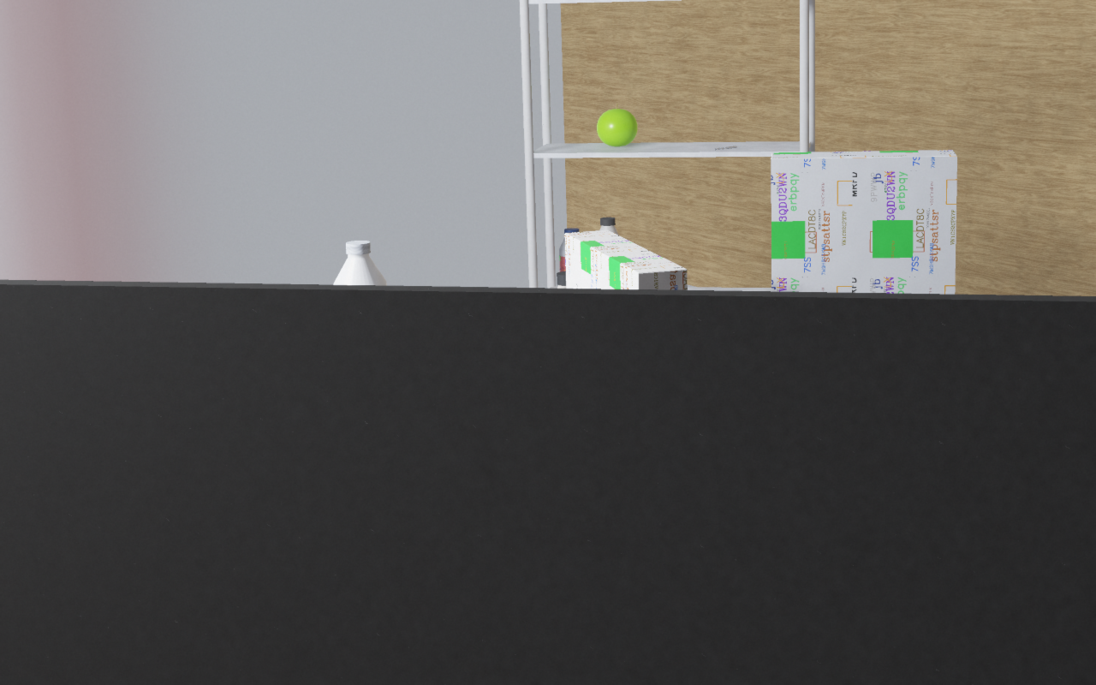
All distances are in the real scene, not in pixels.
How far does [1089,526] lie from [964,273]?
4.41 m

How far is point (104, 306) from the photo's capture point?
1.46 metres

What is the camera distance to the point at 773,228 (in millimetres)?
2004

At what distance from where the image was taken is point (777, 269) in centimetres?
201.3

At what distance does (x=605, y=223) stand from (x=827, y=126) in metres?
2.63

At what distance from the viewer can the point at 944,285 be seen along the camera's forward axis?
199.2cm

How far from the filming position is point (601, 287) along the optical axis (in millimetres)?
1932

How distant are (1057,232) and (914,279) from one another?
3.46 metres

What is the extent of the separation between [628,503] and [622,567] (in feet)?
0.17

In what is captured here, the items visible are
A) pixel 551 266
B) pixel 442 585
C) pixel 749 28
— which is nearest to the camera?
pixel 442 585

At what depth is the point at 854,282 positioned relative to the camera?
2.00 meters

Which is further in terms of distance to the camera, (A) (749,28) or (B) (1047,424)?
(A) (749,28)

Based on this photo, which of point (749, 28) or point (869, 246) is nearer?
point (869, 246)

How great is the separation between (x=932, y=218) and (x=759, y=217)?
14.596ft

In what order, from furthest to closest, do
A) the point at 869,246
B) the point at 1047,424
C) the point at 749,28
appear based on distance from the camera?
the point at 749,28 > the point at 869,246 > the point at 1047,424

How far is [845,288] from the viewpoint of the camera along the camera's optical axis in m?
2.01

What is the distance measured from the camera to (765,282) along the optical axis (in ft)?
21.09

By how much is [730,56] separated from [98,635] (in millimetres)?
5147

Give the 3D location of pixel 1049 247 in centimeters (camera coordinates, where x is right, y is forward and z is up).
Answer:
(146.8, 530.8, 27.7)

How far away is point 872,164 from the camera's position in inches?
77.72

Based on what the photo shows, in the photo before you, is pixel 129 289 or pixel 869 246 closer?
pixel 129 289

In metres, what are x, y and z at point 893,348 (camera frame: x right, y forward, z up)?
(0.250, 1.313, -0.004)

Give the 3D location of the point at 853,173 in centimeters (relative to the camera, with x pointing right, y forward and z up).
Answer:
(33.3, 197.9, 18.5)
